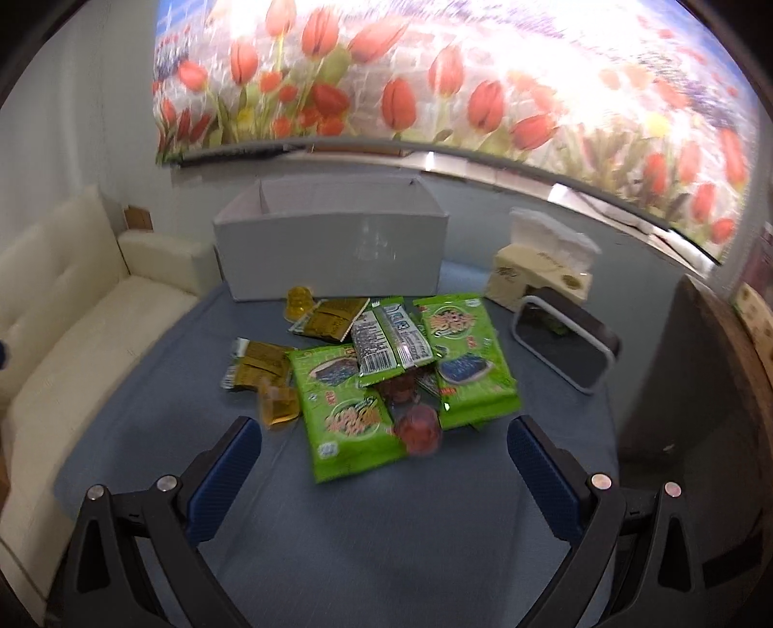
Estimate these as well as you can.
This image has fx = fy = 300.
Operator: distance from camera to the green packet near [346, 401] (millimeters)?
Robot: The camera is separated from the green packet near [346, 401] by 260 mm.
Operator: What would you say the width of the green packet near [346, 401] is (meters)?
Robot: The width across the green packet near [346, 401] works out to 0.072 m.
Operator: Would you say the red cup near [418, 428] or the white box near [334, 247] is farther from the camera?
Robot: Of the red cup near [418, 428] and the white box near [334, 247], the more distant from the viewpoint is the white box.
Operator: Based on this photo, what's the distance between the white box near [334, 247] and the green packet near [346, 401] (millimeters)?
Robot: The straight-line distance between the white box near [334, 247] and the green packet near [346, 401] is 183 mm.
